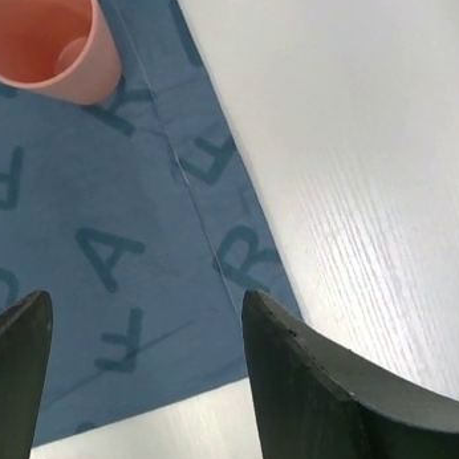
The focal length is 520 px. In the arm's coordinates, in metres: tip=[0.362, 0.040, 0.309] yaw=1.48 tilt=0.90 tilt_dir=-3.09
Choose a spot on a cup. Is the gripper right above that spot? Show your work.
Cup: at (39, 32)
Where the gripper would land: (207, 256)
Offset right in the picture: about -0.131 m
Offset up in the picture: about 0.177 m
Picture right, in the arm's axes = (cos(yaw), sin(yaw)) = (cos(1.48), sin(1.48)) = (0.091, 0.996)
Picture up, in the arm's axes = (-sin(yaw), cos(yaw)) = (-0.996, 0.091)
Move = offset right * picture right + offset up * picture up = -0.131 * (0.091, 0.996) + 0.177 * (-0.996, 0.091) = (-0.188, -0.114) m
New position = tip + move = (0.362, 0.040) + (-0.188, -0.114) = (0.174, -0.074) m
Distance to move = sqrt((-0.188)^2 + (-0.114)^2) = 0.220 m
Lined up (within 0.02 m)? 0.220 >= 0.02, so no
